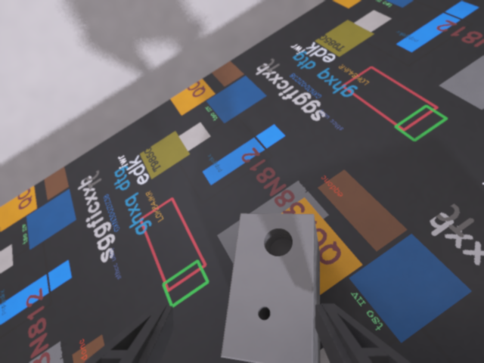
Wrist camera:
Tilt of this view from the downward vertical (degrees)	34 degrees
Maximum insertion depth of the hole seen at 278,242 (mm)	15 mm
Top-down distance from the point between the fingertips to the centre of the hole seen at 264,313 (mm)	5 mm
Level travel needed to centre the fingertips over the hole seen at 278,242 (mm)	34 mm
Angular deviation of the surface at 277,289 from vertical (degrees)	90 degrees
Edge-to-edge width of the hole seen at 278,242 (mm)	13 mm
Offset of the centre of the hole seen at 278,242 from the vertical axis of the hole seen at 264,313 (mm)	31 mm
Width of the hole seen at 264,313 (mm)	5 mm
